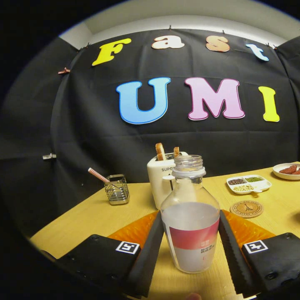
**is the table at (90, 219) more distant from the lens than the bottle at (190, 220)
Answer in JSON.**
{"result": true}

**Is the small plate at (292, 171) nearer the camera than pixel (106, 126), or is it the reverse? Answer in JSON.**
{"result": "small plate at (292, 171)"}

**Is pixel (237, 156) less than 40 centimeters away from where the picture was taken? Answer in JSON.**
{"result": false}

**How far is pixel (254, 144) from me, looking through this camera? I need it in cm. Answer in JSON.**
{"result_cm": 62.5}

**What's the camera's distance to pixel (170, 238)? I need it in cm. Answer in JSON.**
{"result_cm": 11.3}

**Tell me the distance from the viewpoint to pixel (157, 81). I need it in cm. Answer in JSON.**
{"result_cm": 68.1}

